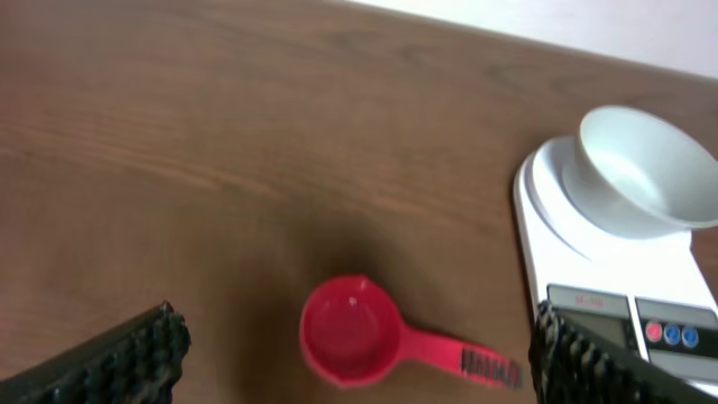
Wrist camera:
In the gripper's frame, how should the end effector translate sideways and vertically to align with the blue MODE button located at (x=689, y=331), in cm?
right by 24.6 cm; down by 13.4 cm
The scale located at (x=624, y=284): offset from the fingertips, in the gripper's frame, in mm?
right by 205 mm; down by 109 mm; forward by 154 mm
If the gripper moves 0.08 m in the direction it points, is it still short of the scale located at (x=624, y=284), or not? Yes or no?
yes
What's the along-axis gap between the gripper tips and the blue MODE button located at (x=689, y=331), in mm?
approx. 130 mm
